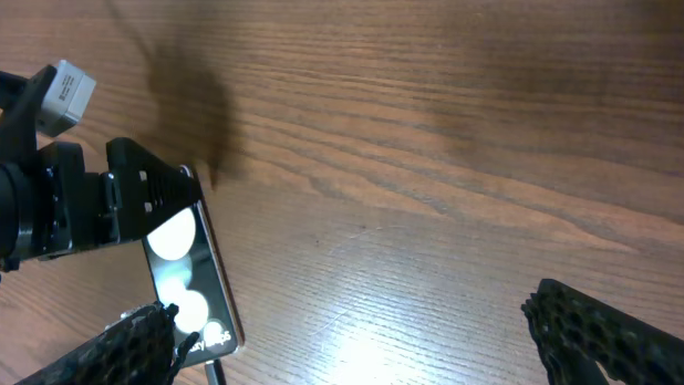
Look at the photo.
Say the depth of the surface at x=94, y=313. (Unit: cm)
around 34.7 cm
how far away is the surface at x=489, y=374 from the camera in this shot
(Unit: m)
around 0.228 m
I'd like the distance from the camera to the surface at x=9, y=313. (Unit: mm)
around 390 mm
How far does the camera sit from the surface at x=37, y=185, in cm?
around 20.9 cm
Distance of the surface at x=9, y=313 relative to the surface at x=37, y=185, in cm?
around 29.5 cm
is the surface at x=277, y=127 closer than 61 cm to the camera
yes
